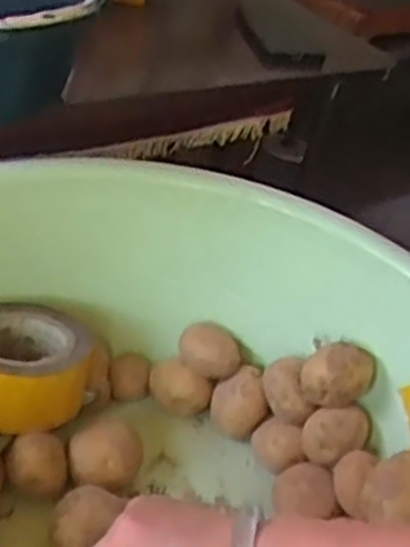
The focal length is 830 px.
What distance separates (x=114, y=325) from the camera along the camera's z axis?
85.1 centimetres

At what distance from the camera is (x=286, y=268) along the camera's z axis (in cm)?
78.5

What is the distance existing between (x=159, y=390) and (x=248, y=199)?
0.202m

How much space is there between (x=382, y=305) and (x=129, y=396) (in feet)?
0.861

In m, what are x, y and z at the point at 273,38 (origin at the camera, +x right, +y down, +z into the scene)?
(0.102, -0.356, 1.288)

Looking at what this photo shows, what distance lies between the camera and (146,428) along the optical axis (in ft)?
2.552

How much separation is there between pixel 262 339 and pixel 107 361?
0.159 m

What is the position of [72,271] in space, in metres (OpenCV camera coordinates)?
(-0.132, -0.002, 0.816)

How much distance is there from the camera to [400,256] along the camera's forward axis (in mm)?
717

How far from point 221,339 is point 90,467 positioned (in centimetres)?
17.2

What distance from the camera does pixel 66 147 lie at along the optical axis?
0.892 m

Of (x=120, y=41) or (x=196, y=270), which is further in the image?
(x=120, y=41)

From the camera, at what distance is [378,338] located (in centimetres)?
77.1

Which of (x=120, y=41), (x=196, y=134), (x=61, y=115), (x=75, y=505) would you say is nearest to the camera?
(x=75, y=505)

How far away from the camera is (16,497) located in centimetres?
70.5

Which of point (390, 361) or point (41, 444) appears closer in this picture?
point (41, 444)

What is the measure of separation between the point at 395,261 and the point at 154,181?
0.730 feet

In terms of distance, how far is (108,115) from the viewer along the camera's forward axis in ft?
2.886

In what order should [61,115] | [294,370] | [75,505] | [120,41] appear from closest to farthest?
[75,505] < [294,370] < [61,115] < [120,41]

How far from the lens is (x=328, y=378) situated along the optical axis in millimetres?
691

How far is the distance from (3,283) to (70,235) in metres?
0.093

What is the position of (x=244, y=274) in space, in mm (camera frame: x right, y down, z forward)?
(37, 1, 807)

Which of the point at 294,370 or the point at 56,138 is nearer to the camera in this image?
the point at 294,370
